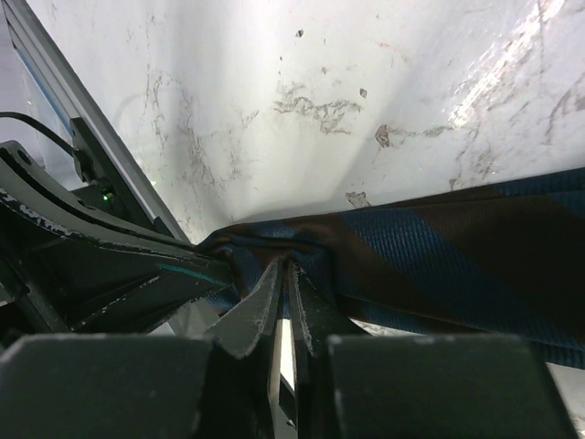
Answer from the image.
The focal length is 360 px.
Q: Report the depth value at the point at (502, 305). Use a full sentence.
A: The depth at the point at (502, 305) is 0.093 meters.
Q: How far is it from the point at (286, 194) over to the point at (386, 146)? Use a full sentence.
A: The direct distance between the point at (286, 194) and the point at (386, 146) works out to 0.055 meters.
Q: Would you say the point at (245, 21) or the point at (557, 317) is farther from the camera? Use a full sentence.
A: Between the point at (557, 317) and the point at (245, 21), the one that lies farther from the camera is the point at (245, 21).
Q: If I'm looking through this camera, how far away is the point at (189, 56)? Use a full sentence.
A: Measured from the camera, the point at (189, 56) is 0.168 meters away.
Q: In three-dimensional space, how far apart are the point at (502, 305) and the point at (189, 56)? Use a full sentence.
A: The Euclidean distance from the point at (502, 305) to the point at (189, 56) measures 0.162 meters.
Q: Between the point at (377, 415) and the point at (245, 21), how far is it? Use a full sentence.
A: A straight line from the point at (245, 21) to the point at (377, 415) would be 0.138 meters long.
